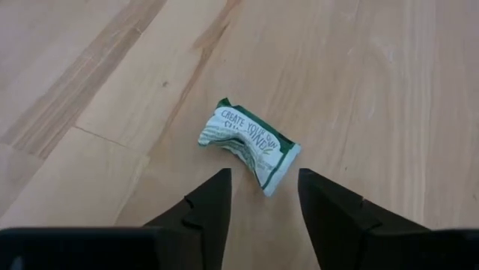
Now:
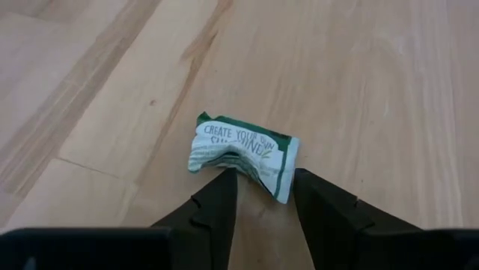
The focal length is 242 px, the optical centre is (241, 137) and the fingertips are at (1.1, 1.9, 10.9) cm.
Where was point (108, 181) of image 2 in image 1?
[122, 151]
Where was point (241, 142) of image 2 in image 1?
[249, 133]
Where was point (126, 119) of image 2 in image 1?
[142, 99]
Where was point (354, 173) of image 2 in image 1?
[340, 164]
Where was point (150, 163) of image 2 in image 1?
[162, 137]
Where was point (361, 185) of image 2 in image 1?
[345, 172]
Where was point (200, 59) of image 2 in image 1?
[210, 49]
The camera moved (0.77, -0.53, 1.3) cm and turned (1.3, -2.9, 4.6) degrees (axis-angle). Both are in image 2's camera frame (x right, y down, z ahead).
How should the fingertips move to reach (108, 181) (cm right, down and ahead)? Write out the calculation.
In image 1: (122, 151)
Lens distortion: small
With the camera's turn undone = (122, 151) rotated by (-1.3, 2.9, -4.6) degrees = (138, 165)
Shift in x = 138 - 108 = 30 px
Pixels from centre = 138 - 241 = -103 px
Depth = (focal length * move right - pixels from centre * move ahead) / shift = (242 * 0.77 - (-103) * 1.3) / 30 = (186.34 - (-133.9)) / 30 = 320.24 / 30 = 10.7 cm
Right of the camera = (x - centre x) * depth / focal length = (108 - 241) * 10.7 / 242 = -5.9 cm
Down from the camera = (y - centre y) * depth / focal length = (181 - 137) * 10.7 / 242 = 1.9 cm
From the fingertips = (right, down, depth) - fingertips = (-5.9, 1.9, 10.7) - (1.1, 1.9, 10.9) = (-7.0, 0.0, -0.2) cm
Would closing now pinch that exact spot? no
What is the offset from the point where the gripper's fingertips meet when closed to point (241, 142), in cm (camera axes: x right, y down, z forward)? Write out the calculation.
In image 1: (249, 133)
Lens distortion: small, but the point shifts too little to triangulate reliably
Depth ~ 9.5 cm
Right of the camera = (x - centre x) * depth / focal length = (241 - 241) * 9.5 / 242 = 0.0 cm
Down from the camera = (y - centre y) * depth / focal length = (142 - 137) * 9.5 / 242 = 0.2 cm
From the fingertips = (right, down, depth) - fingertips = (0.0, 0.2, 9.5) - (1.1, 1.9, 10.9) = (-1.1, -1.7, -1.4) cm
Would closing now pinch that exact spot? no
